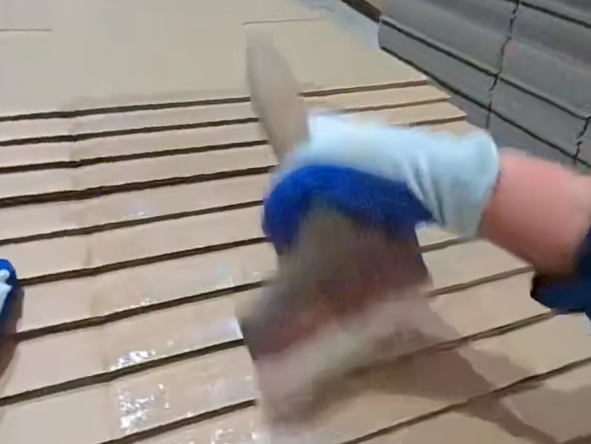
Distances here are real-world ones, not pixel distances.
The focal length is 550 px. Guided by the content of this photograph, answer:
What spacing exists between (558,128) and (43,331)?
104.0 cm

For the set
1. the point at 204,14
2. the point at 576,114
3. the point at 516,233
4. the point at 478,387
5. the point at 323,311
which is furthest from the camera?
the point at 204,14

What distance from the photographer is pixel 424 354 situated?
370mm

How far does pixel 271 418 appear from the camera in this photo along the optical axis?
314 mm

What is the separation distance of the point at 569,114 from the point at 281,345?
0.960m

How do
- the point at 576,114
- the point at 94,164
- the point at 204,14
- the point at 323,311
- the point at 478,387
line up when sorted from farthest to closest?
the point at 204,14 > the point at 576,114 > the point at 94,164 > the point at 478,387 > the point at 323,311

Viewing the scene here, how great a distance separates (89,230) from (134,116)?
0.474ft

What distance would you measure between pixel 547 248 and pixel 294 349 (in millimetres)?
146

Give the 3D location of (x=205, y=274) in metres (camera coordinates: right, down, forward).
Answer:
(-0.064, 0.038, 0.392)

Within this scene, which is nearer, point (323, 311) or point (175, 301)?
point (323, 311)

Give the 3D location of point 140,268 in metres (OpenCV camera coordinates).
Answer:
(-0.112, 0.034, 0.395)

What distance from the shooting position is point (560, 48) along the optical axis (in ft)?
3.486

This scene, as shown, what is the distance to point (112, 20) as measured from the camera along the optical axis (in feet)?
4.101

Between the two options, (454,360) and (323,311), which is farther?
(454,360)

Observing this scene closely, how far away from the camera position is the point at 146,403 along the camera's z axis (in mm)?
324

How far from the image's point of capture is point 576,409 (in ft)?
1.144

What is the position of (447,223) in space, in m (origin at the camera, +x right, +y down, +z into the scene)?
(0.078, 0.001, 0.283)

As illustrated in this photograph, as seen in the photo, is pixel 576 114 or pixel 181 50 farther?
pixel 181 50

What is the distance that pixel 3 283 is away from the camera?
344 mm

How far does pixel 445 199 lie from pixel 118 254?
9.55 inches

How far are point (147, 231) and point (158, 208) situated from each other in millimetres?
57

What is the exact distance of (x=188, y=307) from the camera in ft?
1.216

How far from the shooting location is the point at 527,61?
44.56 inches
